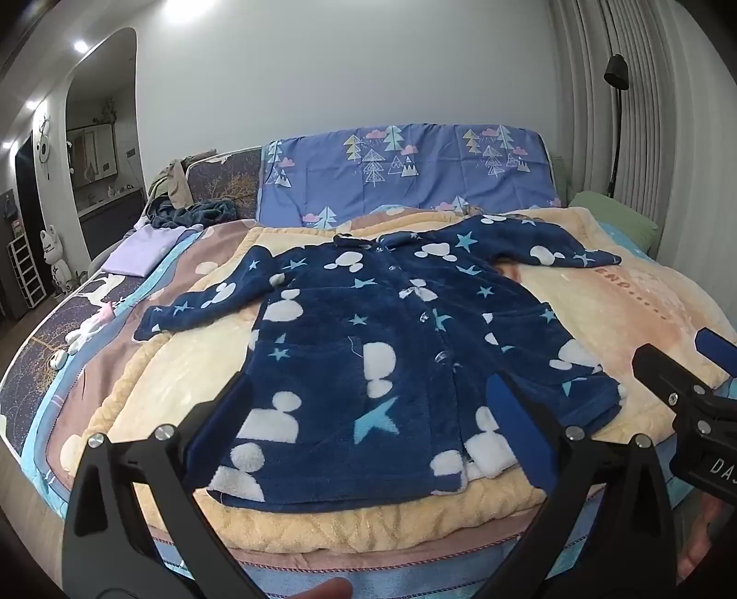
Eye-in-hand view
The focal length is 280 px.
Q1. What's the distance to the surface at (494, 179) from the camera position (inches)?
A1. approx. 46.5 in

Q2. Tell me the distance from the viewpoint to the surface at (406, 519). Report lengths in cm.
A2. approx. 16.4 cm

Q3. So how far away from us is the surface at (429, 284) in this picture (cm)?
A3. approx. 46.0 cm

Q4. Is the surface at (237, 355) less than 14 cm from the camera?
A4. nope

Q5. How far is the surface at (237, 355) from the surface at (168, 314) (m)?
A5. approx. 0.266 m

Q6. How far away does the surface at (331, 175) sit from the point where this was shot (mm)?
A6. approx. 1201 mm

